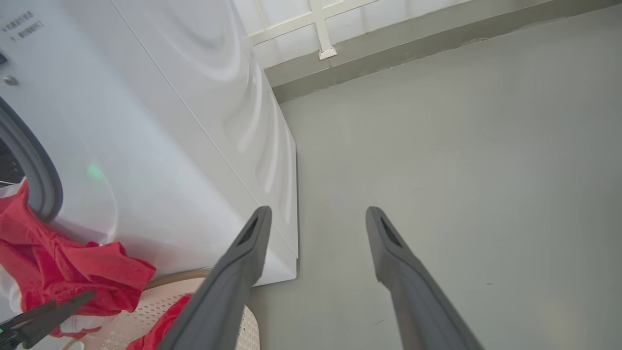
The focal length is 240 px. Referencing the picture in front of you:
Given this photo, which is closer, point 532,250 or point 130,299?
point 130,299

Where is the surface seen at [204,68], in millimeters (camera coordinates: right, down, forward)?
(-132, -132, 293)

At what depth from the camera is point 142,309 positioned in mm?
396

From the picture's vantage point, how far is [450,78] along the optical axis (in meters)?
0.760

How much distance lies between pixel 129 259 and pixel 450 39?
3.611 ft

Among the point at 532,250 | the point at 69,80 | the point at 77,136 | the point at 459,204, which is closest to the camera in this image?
the point at 69,80

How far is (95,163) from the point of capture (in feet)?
0.735

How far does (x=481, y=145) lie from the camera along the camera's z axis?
54.3 cm

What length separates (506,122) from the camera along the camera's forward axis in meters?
0.563

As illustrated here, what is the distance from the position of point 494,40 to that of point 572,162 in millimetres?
617

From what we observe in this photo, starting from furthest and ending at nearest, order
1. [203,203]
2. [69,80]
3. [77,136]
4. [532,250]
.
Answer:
1. [532,250]
2. [203,203]
3. [77,136]
4. [69,80]

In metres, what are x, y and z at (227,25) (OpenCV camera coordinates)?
(-0.145, -0.259, 0.406)

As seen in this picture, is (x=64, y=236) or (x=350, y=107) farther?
(x=350, y=107)

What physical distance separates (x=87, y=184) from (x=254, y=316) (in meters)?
0.339

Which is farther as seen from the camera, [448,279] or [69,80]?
[448,279]

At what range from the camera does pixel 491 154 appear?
51.8 cm

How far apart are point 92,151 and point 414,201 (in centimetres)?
51.4

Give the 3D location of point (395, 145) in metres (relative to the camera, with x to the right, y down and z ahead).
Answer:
(0.226, -0.077, 0.635)

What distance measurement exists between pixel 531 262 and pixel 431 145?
319 millimetres

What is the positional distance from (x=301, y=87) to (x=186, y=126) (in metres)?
0.769

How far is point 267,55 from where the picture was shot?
1.007 meters

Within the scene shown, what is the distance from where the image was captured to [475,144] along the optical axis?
1.807ft

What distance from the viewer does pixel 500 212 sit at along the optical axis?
427 millimetres
